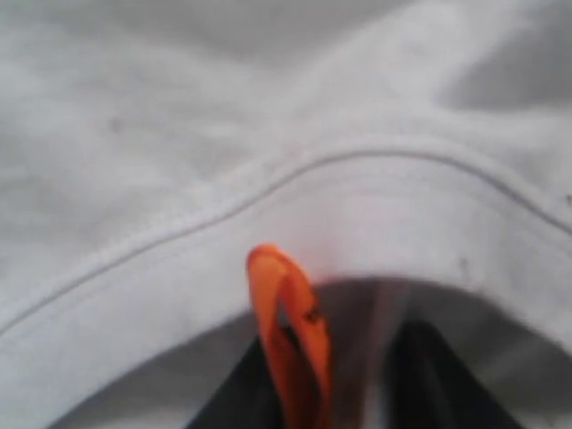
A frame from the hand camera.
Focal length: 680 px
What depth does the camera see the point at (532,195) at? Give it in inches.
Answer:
It's about 4.0 in away.
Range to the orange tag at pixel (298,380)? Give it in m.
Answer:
I'd estimate 0.103 m.
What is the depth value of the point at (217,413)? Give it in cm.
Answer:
Roughly 8.9 cm.
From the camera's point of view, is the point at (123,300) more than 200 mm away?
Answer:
no
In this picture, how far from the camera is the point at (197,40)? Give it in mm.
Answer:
It's 108 mm away.
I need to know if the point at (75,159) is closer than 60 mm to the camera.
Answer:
no
